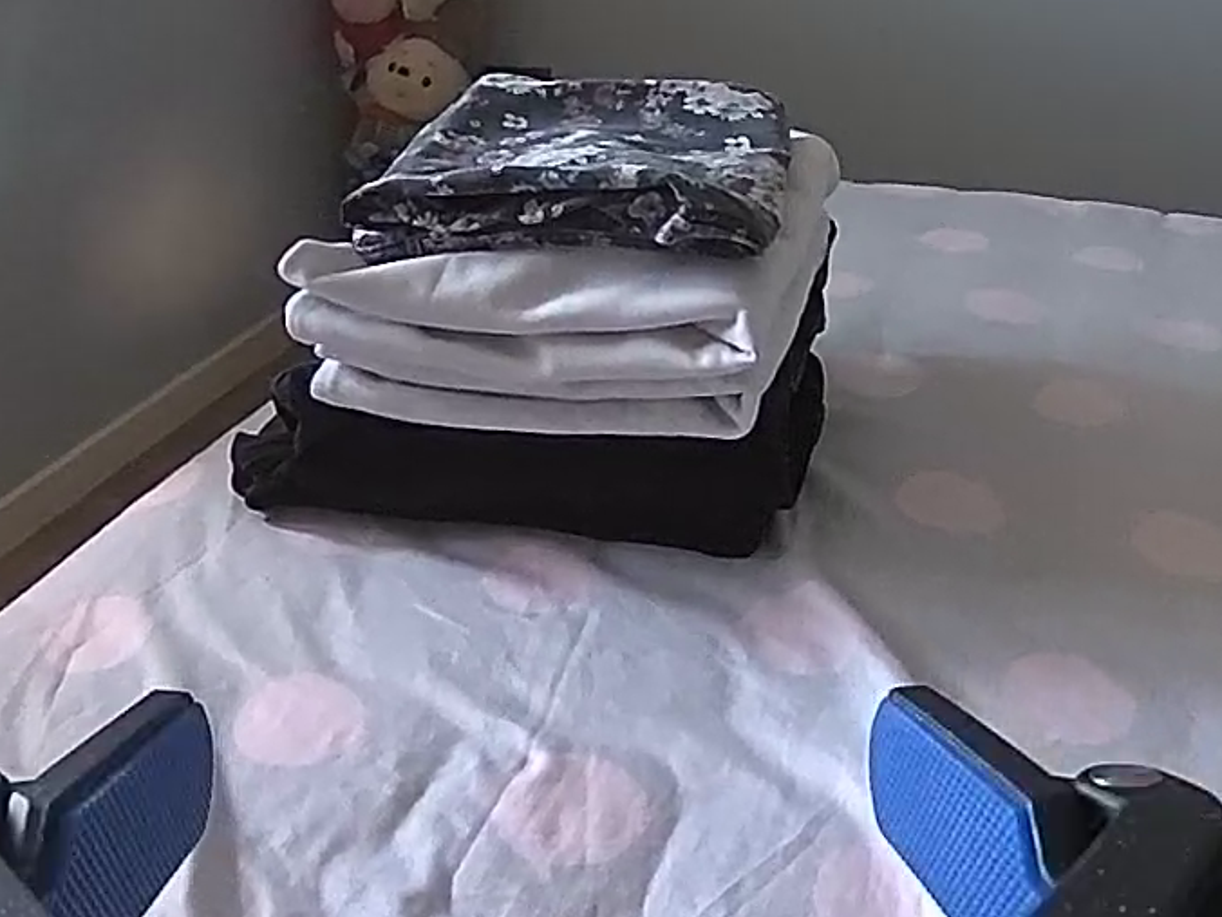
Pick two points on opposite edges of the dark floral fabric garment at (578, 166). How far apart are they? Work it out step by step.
True size: about 22.4 cm
Edge pixels: (391, 166), (787, 166)
Size in the image = 787 - 391 = 396 px
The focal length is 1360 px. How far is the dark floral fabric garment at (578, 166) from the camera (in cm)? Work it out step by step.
Depth = focal length * true size / size in the image = 1360 * 22.4 / 396 = 76.9 cm
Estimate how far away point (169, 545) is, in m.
0.824
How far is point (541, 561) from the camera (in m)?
0.779
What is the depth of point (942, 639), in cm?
68.1
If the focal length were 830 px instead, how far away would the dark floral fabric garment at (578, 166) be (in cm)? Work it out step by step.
Depth = focal length * true size / size in the image = 830 * 22.4 / 396 = 46.9 cm
